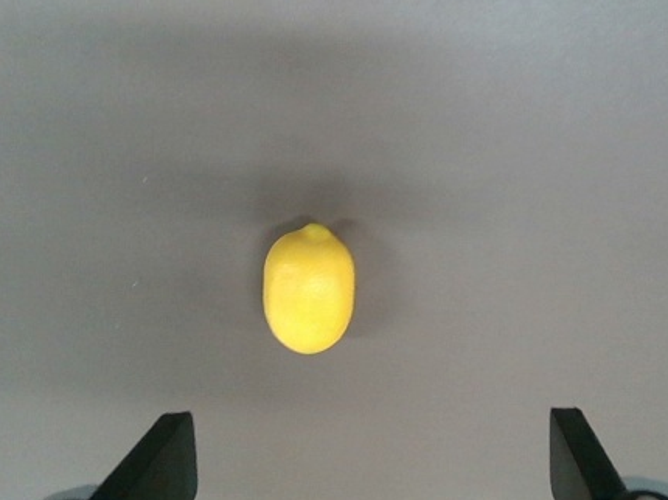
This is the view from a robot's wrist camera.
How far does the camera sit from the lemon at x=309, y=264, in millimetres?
394 mm
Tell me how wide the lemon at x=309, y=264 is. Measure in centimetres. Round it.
6 cm
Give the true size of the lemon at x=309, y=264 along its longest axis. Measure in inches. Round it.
4 in
